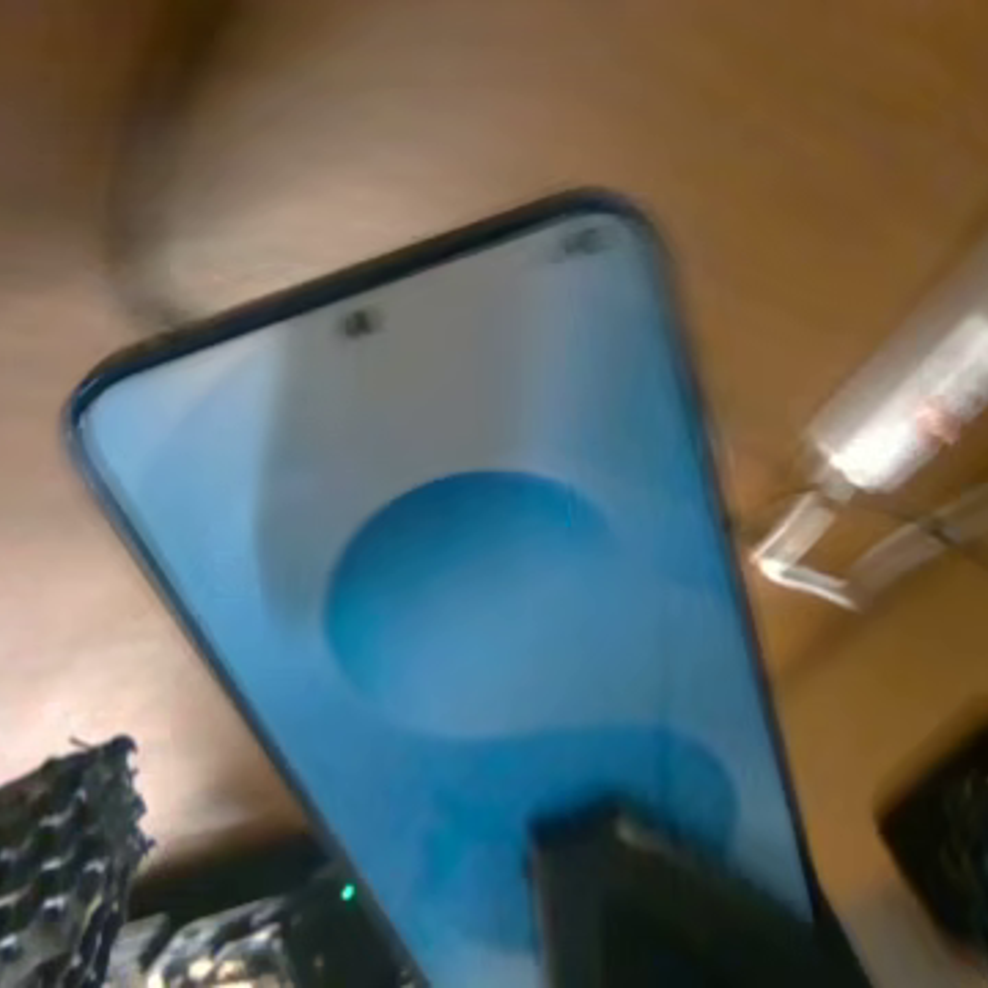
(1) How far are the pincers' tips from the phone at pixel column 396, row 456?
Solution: ~1.9 inches.
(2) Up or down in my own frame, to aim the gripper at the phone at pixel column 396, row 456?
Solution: Up.
